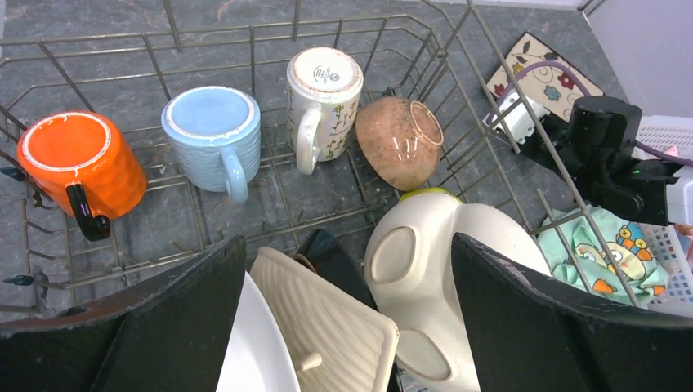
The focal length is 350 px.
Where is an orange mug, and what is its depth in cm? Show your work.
Location: (75, 157)
Opposite edges: (52, 197), (121, 134)
Apparent size = sqrt((121 - 52)**2 + (197 - 134)**2) = 93 px
True size ~ 8.7 cm
Distance from the camera = focal length * true size / apparent size = 350 * 8.7 / 93 = 32.7 cm
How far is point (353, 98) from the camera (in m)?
0.390
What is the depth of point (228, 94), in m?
0.400
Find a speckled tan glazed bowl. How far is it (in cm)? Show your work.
Location: (398, 126)
Opposite edges: (372, 102), (430, 175)
Apparent size = sqrt((430 - 372)**2 + (175 - 102)**2) = 93 px
True size ~ 11.6 cm
Distance from the camera = focal length * true size / apparent size = 350 * 11.6 / 93 = 43.7 cm
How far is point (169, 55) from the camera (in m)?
0.523
